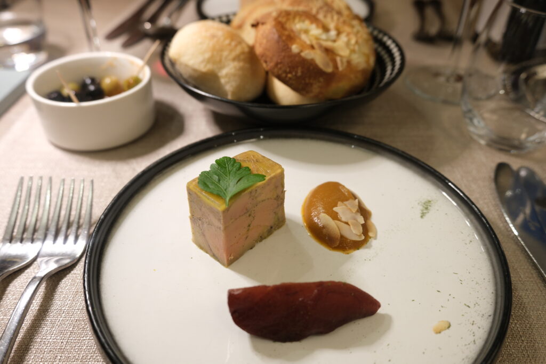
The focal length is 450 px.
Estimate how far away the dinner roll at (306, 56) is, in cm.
34.6
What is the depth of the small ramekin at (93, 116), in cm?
36.7
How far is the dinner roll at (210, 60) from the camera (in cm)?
35.6
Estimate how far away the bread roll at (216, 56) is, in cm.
35.6
